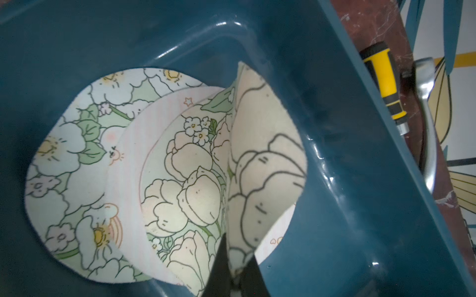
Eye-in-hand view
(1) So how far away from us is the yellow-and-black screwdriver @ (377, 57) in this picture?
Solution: 16.5cm
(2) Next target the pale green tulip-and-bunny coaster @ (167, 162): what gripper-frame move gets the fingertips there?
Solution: 6.0cm left; 0.9cm up; 6.5cm forward
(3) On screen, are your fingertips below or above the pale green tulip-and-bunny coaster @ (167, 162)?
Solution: below
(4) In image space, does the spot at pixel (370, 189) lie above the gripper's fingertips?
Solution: yes
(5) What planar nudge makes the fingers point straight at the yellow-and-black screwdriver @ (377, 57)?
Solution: 14.1cm right; 8.8cm up
